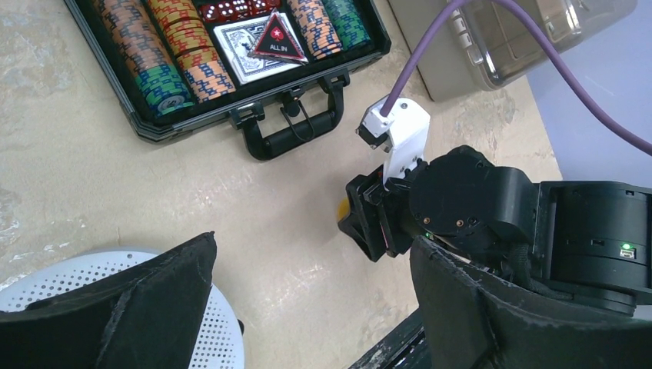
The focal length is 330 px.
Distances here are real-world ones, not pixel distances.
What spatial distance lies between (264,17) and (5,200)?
0.988 ft

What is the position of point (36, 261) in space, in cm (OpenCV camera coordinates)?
(-25.1, 6.3, 27.8)

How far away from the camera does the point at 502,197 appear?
0.630 ft

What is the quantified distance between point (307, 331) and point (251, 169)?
201mm

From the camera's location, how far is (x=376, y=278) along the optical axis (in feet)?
1.45

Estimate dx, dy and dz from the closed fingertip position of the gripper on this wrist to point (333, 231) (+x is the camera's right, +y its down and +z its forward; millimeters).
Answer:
(11, 31, 269)

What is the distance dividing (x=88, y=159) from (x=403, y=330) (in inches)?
16.58

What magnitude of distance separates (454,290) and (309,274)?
1.032 ft

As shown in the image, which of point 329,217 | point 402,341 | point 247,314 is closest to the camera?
point 247,314

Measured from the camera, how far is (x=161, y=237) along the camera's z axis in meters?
0.33

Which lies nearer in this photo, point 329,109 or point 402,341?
point 329,109

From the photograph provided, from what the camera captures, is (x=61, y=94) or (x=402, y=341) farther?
(x=402, y=341)

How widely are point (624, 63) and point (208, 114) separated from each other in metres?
0.67

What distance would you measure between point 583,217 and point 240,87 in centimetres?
32.2

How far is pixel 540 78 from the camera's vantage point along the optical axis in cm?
65.5

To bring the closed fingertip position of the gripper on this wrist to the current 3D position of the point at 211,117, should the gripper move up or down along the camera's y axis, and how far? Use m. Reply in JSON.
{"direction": "up", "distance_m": 0.091}

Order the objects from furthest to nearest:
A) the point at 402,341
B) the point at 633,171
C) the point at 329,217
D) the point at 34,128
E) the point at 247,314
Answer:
the point at 633,171 > the point at 402,341 > the point at 329,217 > the point at 247,314 > the point at 34,128

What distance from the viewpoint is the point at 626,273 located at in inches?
7.60

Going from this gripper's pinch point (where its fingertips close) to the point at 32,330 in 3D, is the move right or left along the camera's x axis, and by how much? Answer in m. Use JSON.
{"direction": "left", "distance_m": 0.042}

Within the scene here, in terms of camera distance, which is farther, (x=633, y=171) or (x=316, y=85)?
(x=633, y=171)

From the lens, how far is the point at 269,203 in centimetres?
38.1

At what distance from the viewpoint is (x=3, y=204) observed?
272mm

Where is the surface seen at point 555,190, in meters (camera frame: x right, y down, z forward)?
(0.163, 0.002, 0.238)

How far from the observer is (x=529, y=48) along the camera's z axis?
1.249 feet

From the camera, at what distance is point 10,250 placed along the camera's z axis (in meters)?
0.27

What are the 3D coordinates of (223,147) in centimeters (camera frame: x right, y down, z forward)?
(-11.9, -4.3, 36.3)

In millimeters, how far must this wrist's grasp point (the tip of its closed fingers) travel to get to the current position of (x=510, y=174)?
127
